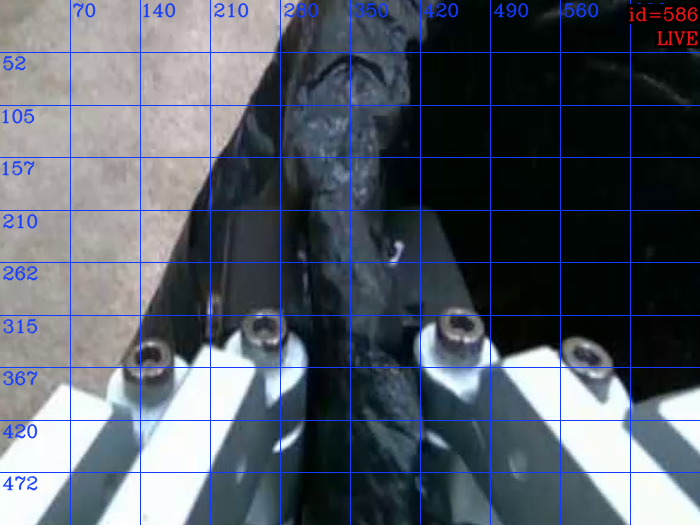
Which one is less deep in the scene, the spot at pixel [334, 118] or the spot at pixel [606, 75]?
the spot at pixel [334, 118]
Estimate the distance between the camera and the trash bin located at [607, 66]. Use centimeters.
19.9 centimetres
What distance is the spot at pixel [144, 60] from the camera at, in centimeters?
57.9 centimetres
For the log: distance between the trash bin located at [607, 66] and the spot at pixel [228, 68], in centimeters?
49.0 centimetres
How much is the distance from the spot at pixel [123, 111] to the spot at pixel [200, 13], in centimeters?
17.4 centimetres
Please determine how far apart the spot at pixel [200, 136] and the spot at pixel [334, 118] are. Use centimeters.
46.3 centimetres
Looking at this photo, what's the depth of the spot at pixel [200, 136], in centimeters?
55.3 centimetres
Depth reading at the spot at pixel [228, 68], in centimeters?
62.3 centimetres
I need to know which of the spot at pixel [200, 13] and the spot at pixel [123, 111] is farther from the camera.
the spot at pixel [200, 13]
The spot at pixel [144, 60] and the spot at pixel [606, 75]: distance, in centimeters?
49.5 centimetres
